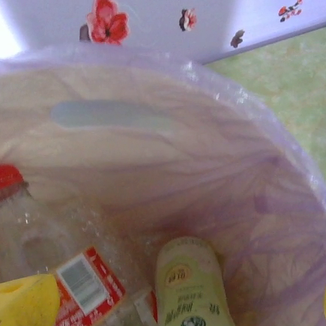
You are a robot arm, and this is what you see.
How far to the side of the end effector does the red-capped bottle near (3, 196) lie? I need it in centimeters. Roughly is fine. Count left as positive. 13
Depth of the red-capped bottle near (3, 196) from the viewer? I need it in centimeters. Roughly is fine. 20
